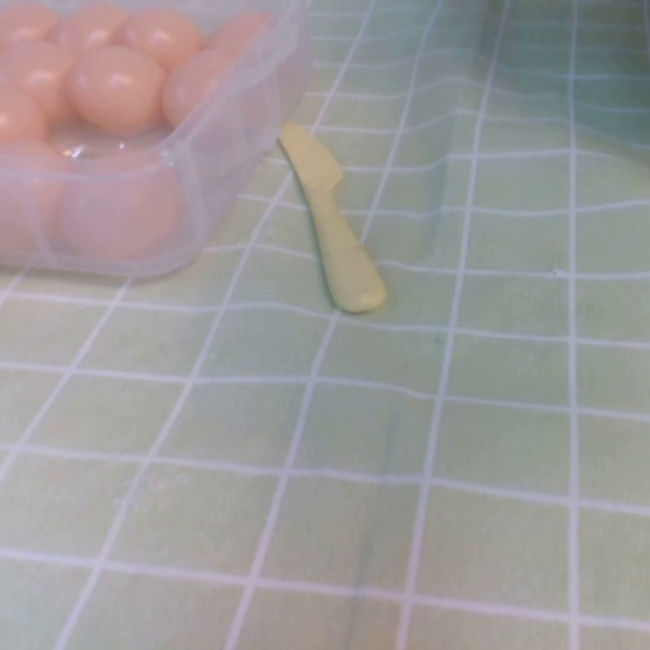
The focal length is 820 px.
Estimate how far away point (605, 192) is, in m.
0.38
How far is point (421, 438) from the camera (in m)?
0.28
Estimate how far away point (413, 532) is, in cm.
25.0
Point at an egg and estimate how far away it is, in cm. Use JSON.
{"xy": [115, 81], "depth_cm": 40.6}
